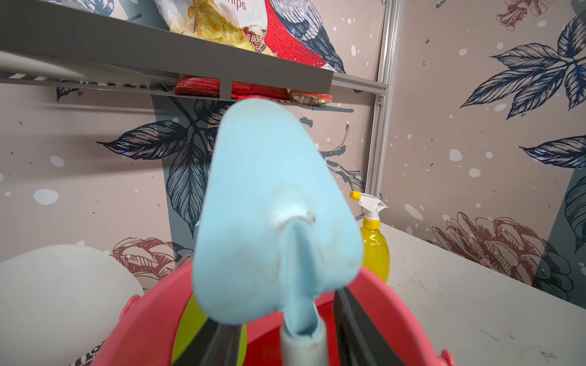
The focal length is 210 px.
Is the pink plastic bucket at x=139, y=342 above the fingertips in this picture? No.
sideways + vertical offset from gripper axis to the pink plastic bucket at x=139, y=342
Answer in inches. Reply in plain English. The planar move that aligns the end effector with the pink plastic bucket at x=139, y=342 is 4.1 inches left and 2.8 inches down.
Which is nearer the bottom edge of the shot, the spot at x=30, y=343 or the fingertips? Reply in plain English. The spot at x=30, y=343 is nearer the bottom of the shot than the fingertips.
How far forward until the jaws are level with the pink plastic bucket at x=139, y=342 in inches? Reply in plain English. In the pointing direction, the distance still to close between the jaws and the pink plastic bucket at x=139, y=342 is 0.7 inches.
